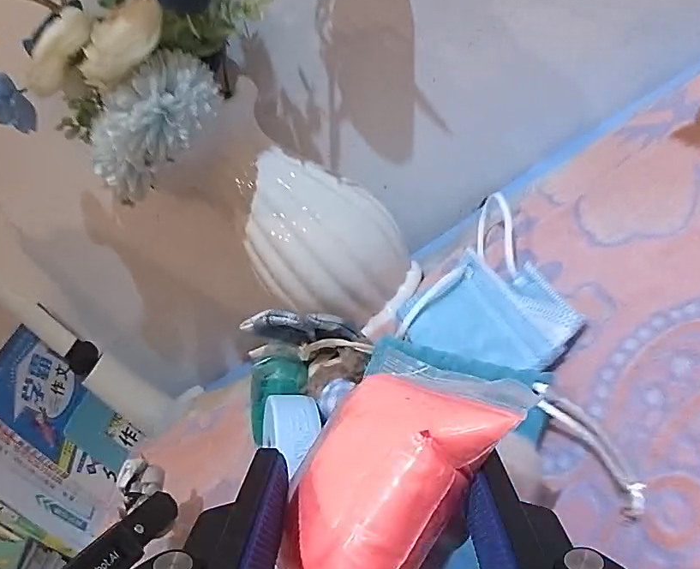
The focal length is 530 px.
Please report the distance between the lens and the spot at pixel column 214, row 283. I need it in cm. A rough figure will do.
Looks like 48 centimetres.
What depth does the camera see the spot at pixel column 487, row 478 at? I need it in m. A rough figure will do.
Estimated at 0.10 metres.
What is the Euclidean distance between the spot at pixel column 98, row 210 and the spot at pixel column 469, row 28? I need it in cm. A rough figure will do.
It's about 36 centimetres.
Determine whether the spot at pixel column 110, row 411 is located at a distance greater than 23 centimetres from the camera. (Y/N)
Y
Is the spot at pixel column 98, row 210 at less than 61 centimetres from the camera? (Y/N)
Y
